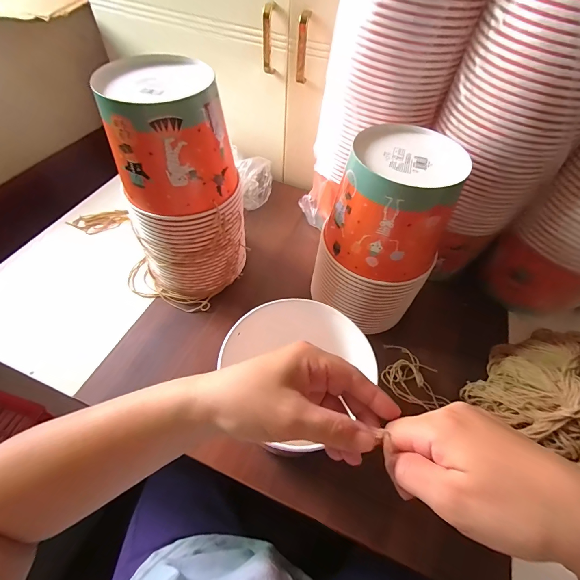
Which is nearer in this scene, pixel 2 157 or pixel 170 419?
pixel 170 419

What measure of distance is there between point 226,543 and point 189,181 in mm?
534

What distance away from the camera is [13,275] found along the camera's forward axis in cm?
55.6

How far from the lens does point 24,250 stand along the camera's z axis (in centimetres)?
58.1

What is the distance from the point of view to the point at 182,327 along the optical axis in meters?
0.513

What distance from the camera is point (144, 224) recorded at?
44.9 centimetres

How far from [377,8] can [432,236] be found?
25.3 cm

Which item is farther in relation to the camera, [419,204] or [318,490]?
[318,490]

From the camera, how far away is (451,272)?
55.4 cm

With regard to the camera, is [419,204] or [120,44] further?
[120,44]

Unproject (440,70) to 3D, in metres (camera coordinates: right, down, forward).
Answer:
(0.181, -0.264, 0.385)

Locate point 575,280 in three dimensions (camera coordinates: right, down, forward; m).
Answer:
(0.413, -0.014, 0.463)

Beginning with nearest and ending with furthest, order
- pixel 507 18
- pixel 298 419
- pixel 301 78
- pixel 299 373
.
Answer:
1. pixel 298 419
2. pixel 299 373
3. pixel 507 18
4. pixel 301 78

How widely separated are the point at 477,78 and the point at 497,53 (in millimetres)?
27

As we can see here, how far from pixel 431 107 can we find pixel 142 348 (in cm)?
53.5

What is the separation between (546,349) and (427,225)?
0.261 m

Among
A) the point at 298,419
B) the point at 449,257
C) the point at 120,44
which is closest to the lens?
the point at 298,419

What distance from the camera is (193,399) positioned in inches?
8.50

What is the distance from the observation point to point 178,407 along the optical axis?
0.216 m

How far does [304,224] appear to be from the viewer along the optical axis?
0.676m

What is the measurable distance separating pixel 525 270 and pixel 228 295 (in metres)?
0.484

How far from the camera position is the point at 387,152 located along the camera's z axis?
0.375 metres

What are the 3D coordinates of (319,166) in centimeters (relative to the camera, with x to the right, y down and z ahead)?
(5.1, -21.8, 56.6)
